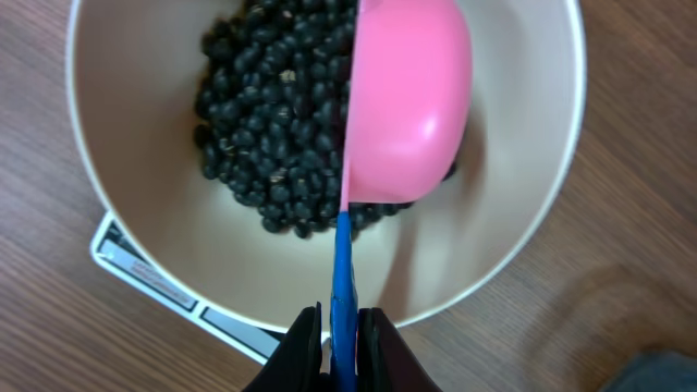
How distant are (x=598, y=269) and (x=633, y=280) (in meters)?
0.026

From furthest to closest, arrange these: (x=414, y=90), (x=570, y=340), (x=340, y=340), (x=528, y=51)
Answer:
(x=570, y=340), (x=528, y=51), (x=414, y=90), (x=340, y=340)

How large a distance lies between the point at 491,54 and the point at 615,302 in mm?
204

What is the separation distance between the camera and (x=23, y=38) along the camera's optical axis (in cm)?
20.7

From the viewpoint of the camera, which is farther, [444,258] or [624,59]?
[624,59]

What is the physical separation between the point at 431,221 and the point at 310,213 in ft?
0.190

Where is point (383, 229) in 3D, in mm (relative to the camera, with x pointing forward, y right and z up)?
(181, 20, -17)

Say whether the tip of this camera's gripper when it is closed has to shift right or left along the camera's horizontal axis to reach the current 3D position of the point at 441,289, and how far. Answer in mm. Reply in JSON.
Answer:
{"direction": "right", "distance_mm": 37}

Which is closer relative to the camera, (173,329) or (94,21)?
(94,21)

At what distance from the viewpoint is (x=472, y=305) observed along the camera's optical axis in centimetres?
24.0

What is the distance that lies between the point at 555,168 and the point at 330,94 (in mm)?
93

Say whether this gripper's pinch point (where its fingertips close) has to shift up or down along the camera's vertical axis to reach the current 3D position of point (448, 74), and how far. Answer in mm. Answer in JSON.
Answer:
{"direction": "up", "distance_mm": 71}

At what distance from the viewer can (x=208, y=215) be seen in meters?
0.159

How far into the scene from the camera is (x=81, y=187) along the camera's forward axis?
22.3 cm

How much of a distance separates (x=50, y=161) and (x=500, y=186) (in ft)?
0.854

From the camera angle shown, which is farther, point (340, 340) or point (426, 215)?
point (426, 215)

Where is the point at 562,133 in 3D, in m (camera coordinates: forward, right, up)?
(0.120, 0.075, 0.021)

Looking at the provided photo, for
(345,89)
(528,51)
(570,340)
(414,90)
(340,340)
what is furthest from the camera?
(570,340)

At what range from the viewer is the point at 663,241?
234 millimetres

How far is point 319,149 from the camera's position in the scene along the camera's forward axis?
161 mm

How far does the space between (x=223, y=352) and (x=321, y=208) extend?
146 mm

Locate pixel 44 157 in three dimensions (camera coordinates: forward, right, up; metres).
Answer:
(0.219, -0.189, 0.024)

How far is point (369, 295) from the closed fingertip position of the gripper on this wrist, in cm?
5.2

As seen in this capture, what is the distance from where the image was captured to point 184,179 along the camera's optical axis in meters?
0.156

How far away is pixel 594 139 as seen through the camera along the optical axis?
22.1 centimetres

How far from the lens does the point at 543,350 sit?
0.247 meters

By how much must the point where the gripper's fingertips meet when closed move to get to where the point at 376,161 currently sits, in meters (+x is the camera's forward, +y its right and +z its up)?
(0.019, 0.010, 0.046)
